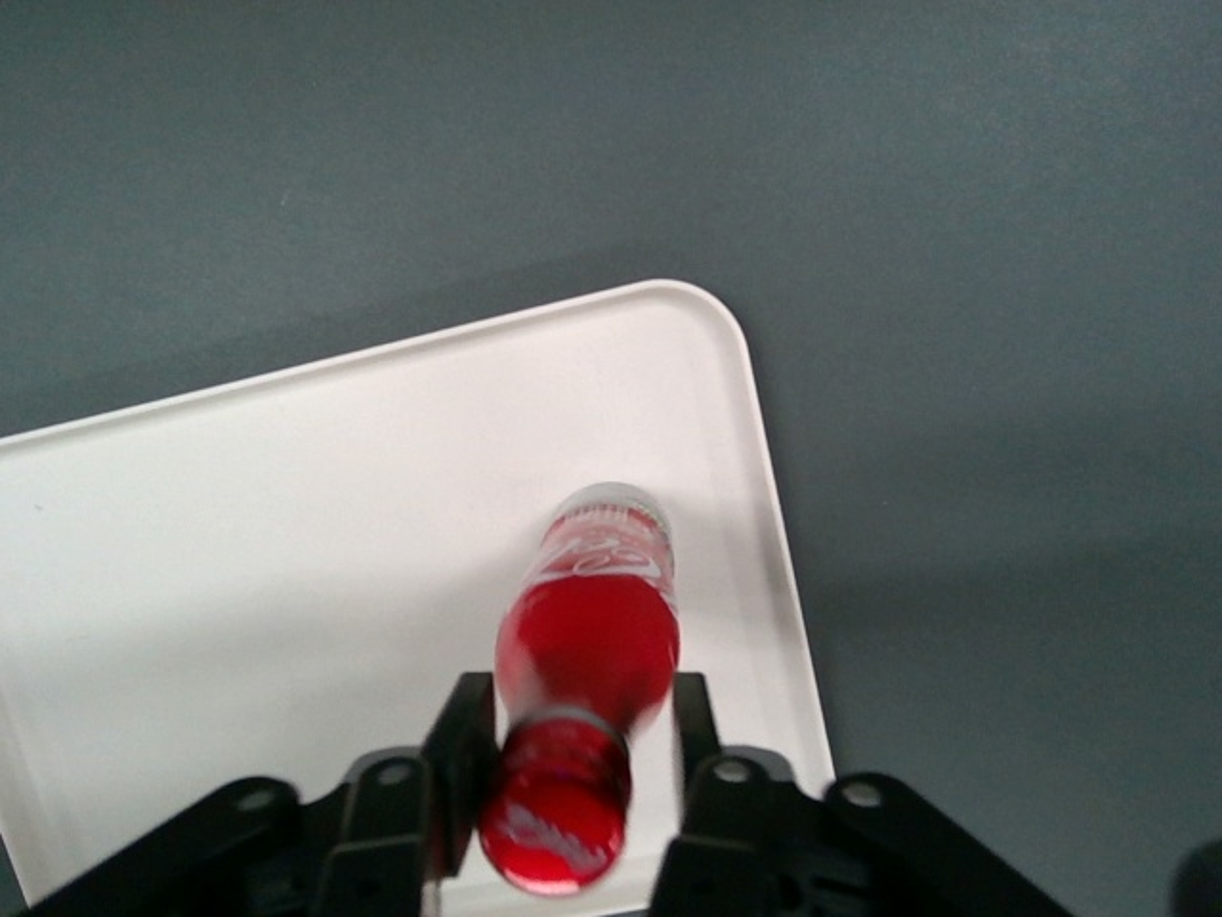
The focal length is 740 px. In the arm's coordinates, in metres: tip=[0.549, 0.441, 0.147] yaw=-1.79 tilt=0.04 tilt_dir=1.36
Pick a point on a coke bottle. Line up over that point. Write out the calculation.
Coke bottle: at (583, 660)
Where the gripper would land: (573, 712)
Offset right in the image ≈ 0.001 m
Offset up in the image ≈ 0.007 m
Image right, in the arm's axes = (cos(yaw), sin(yaw)) = (cos(-1.79), sin(-1.79)) = (-0.217, -0.976)
Image up, in the arm's axes = (-sin(yaw), cos(yaw)) = (0.976, -0.217)
Move = offset right * image right + offset up * image up = 0.001 * (-0.217, -0.976) + 0.007 * (0.976, -0.217) = (0.007, -0.002) m
New position = tip + move = (0.549, 0.441) + (0.007, -0.002) = (0.556, 0.439) m
Distance to move = sqrt(0.007^2 + (-0.002)^2) = 0.007 m
Lined up before moving (within 0.02 m)? 0.007 < 0.02, so yes
